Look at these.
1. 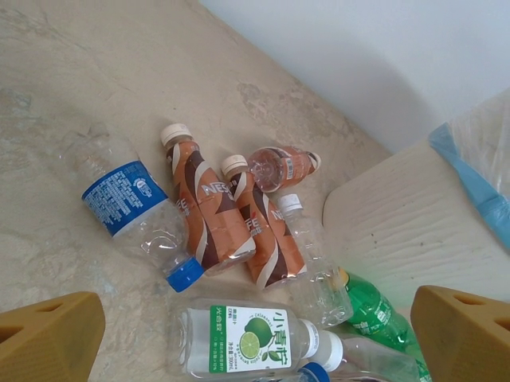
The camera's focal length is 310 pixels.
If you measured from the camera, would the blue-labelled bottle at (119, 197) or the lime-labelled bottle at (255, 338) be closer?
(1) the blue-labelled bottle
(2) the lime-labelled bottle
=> (1) the blue-labelled bottle
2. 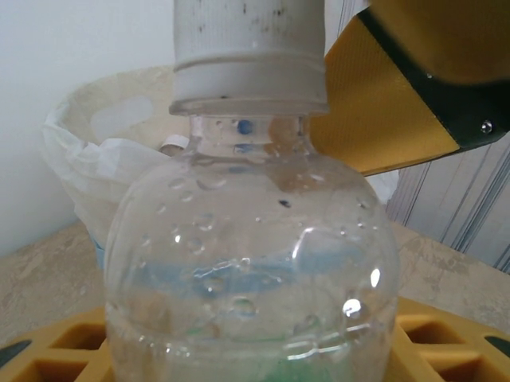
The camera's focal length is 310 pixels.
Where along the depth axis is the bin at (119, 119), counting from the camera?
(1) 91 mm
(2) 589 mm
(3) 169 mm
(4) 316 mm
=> (4) 316 mm
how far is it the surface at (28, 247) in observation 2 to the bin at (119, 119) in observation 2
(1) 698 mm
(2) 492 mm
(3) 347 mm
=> (3) 347 mm
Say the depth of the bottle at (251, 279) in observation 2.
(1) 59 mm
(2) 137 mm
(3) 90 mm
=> (1) 59 mm
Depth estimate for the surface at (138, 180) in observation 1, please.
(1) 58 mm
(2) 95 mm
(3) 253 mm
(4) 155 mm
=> (3) 253 mm
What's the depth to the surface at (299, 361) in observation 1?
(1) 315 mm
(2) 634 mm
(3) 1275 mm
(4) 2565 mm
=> (1) 315 mm
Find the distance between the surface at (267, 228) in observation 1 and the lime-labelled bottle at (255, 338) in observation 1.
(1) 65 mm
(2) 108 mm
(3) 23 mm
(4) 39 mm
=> (2) 108 mm
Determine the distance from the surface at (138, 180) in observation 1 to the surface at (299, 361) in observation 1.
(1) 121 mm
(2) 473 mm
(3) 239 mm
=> (3) 239 mm
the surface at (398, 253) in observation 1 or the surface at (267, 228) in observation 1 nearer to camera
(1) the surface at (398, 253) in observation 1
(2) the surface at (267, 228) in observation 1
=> (2) the surface at (267, 228) in observation 1
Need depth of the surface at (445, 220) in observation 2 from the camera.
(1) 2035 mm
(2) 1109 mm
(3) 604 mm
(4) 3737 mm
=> (3) 604 mm
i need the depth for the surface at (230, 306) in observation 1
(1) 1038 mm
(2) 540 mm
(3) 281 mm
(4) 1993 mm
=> (3) 281 mm
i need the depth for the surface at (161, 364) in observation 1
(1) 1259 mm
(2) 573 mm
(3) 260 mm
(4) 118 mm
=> (3) 260 mm
